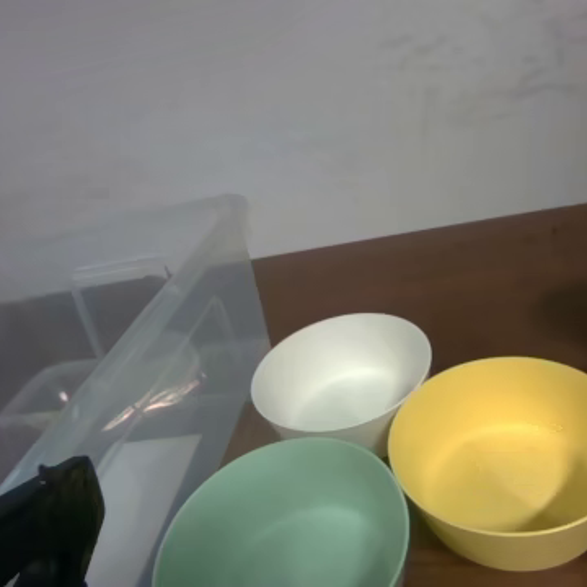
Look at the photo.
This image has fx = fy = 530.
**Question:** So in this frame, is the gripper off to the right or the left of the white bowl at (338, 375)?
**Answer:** right

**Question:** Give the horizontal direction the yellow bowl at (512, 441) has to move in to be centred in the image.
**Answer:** left

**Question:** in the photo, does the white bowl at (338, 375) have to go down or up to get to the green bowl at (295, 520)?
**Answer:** down

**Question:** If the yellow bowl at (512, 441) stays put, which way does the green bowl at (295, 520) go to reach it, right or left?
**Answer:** right

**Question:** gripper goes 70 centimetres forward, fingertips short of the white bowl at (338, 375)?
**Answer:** No

